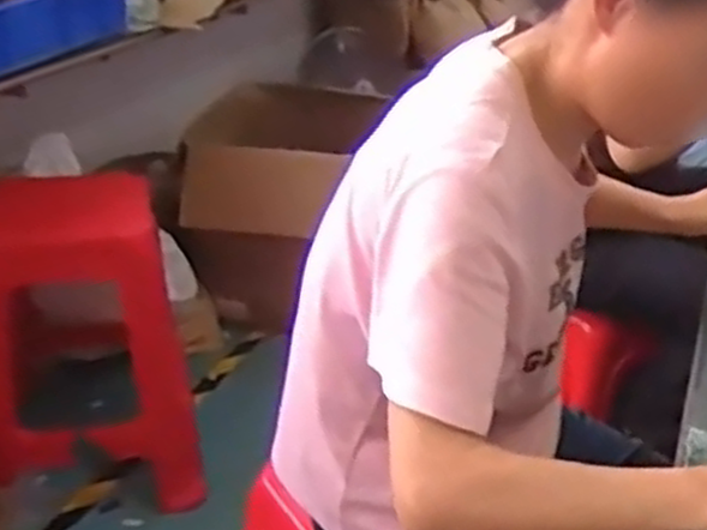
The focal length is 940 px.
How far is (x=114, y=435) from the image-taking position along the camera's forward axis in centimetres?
178.8

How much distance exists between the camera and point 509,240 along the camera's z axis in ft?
2.439

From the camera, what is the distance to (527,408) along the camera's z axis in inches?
37.88

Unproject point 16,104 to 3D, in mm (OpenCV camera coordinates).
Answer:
(-778, -370, 2210)

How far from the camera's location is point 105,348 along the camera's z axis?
2071mm

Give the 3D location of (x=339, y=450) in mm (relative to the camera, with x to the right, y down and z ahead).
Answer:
(-14, 178, 898)

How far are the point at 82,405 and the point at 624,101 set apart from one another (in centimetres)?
162.8

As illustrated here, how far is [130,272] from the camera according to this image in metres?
1.641

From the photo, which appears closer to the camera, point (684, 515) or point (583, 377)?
point (684, 515)

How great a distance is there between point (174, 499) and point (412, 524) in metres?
1.230

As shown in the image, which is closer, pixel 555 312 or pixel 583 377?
pixel 555 312

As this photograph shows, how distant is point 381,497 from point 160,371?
0.945 m

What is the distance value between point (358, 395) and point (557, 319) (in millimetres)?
196

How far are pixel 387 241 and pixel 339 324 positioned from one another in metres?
0.143

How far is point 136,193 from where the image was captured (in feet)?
5.904

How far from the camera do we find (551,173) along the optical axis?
0.778 meters

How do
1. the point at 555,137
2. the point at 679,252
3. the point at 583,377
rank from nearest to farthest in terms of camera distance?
the point at 555,137 < the point at 679,252 < the point at 583,377

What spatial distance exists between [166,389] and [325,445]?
3.015 feet

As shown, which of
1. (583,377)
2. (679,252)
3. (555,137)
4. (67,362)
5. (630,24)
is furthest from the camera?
(67,362)

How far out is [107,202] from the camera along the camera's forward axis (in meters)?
1.729

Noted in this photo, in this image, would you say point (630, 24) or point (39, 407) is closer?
point (630, 24)

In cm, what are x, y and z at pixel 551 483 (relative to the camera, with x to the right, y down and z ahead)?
(13.5, 14.9, 63.1)

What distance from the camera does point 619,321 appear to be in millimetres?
1493
